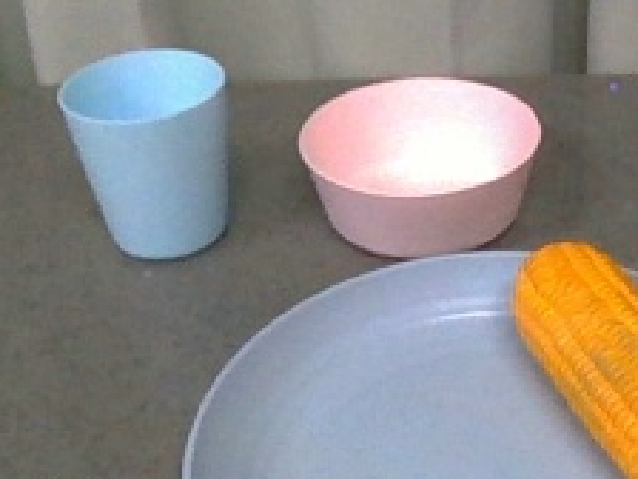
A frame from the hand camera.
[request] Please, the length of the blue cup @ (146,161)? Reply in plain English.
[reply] Somewhere around 10.3cm.
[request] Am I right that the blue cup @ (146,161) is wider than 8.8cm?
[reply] No.
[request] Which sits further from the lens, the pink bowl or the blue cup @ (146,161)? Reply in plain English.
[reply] The more distant is the pink bowl.
